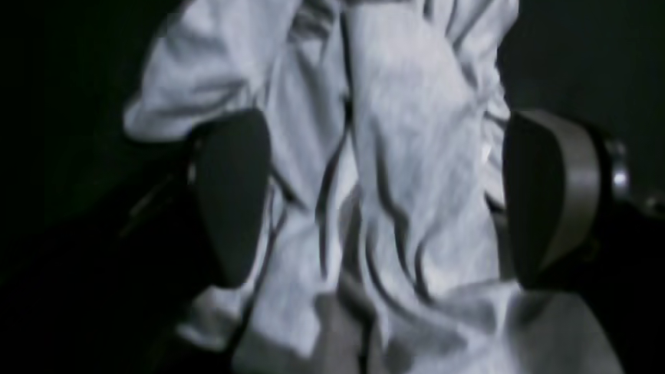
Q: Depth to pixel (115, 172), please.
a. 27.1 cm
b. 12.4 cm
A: a
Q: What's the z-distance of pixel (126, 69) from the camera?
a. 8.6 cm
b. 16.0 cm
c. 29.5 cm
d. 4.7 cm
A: c
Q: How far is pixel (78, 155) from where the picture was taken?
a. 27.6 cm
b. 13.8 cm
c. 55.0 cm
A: a
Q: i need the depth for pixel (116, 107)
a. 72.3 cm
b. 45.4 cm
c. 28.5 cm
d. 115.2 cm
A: c
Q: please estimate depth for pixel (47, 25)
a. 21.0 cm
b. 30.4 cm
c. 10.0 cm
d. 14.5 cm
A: b
